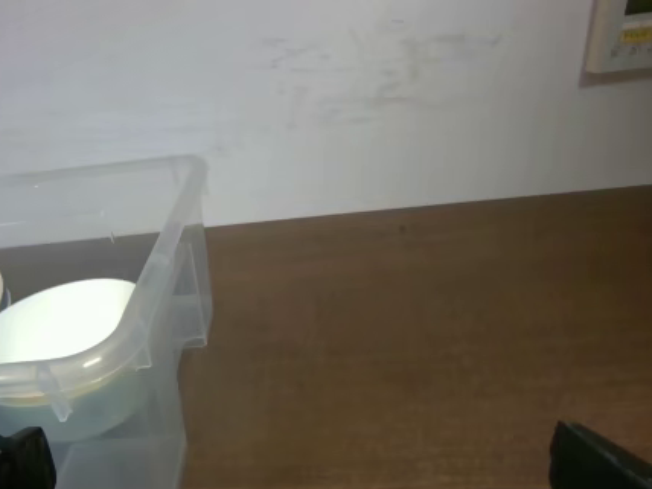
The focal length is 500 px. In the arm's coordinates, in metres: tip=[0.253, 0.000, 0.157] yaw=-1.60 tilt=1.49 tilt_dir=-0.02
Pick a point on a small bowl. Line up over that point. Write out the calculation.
Small bowl: pixel (51, 329)
Spot straight below the gripper: below the picture
Offset right in the picture ≈ -0.185 m
Offset up in the picture ≈ 0.223 m
Picture right, in the arm's axes = (cos(yaw), sin(yaw)) = (cos(-1.60), sin(-1.60)) = (-0.029, -1.000)
Picture up, in the arm's axes = (-sin(yaw), cos(yaw)) = (1.000, -0.029)
Move = offset right × picture right + offset up × picture up = -0.185 × (-0.029, -1.000) + 0.223 × (1.000, -0.029) = (0.228, 0.179) m
Target = tip + move = (0.253, 0.000) + (0.228, 0.179) = (0.481, 0.179) m
Distance to move = √(0.228² + 0.179²) = 0.290 m
Lined up to begin with (within 0.02 m)? 0.290 ≥ 0.02, so no
